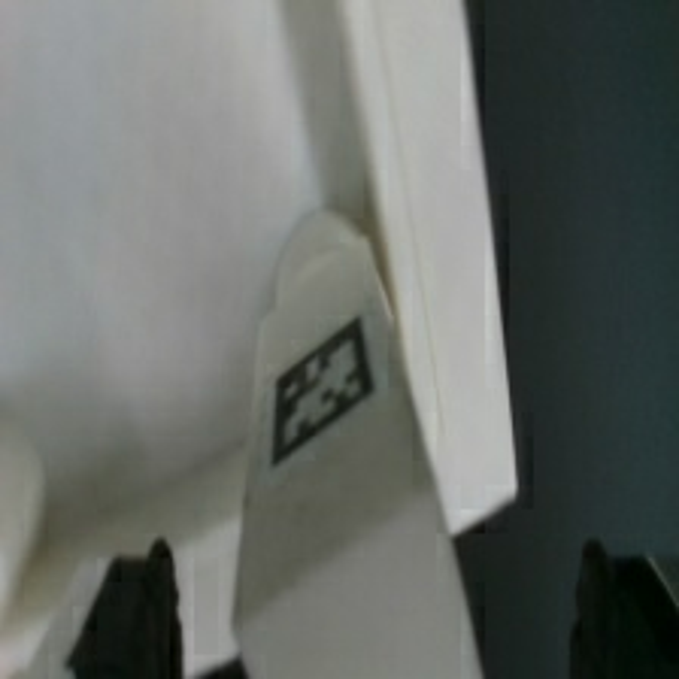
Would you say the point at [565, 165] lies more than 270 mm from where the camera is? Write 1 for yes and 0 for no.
0
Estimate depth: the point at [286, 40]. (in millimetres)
138 mm
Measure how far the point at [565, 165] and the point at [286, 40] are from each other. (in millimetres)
92 mm
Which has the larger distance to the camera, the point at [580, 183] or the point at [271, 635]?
the point at [580, 183]
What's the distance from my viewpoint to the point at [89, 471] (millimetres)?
159 mm
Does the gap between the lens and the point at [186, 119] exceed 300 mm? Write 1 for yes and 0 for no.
0
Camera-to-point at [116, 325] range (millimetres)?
151 mm
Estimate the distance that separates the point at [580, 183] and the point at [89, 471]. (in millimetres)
171 mm
